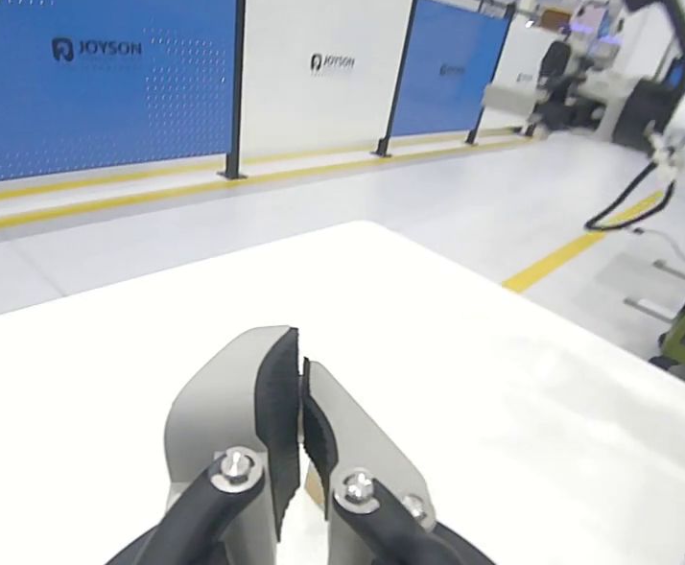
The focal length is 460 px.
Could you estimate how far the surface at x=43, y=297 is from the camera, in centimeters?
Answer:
about 147 centimetres
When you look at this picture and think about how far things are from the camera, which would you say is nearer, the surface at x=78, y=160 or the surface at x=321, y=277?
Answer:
the surface at x=321, y=277
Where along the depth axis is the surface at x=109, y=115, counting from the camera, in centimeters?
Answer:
about 215 centimetres
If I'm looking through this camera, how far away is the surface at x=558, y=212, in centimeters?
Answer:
about 337 centimetres
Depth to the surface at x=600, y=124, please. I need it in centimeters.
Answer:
about 43 centimetres
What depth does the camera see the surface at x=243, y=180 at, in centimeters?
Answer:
about 267 centimetres
